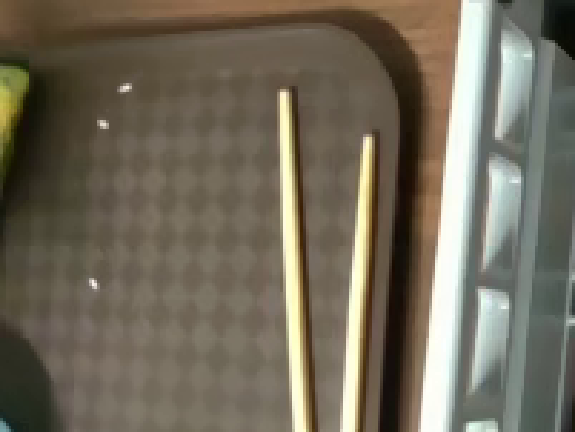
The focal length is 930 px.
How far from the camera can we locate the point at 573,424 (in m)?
0.317

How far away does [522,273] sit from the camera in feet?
0.930

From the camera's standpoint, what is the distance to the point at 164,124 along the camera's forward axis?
1.444 ft

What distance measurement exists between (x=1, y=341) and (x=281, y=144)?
0.598 feet

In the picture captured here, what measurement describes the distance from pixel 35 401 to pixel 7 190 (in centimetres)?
10.6

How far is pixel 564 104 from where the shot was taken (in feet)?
1.006

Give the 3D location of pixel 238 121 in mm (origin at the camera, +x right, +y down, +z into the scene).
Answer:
(-19, -40, 417)

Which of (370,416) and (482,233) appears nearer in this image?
(482,233)

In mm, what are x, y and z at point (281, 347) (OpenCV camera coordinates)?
(-1, 55, 390)

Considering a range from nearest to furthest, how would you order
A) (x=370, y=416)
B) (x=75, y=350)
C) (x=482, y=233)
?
(x=482, y=233) → (x=370, y=416) → (x=75, y=350)

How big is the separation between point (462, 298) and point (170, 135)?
0.713ft

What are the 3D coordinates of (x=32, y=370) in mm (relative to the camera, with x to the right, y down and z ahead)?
(-120, 75, 464)

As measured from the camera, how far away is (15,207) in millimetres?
484

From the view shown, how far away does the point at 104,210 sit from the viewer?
17.82 inches

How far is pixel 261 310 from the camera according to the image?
15.65 inches

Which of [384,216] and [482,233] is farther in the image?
[384,216]

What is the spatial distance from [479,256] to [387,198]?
114 mm

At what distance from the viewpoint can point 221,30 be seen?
435 millimetres

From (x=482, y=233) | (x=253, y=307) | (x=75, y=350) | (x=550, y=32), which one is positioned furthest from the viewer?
(x=75, y=350)

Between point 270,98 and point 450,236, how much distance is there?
0.172 m

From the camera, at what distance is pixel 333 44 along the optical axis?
0.396 m

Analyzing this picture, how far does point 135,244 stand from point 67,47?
0.109 meters

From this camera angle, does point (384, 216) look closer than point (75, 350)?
Yes
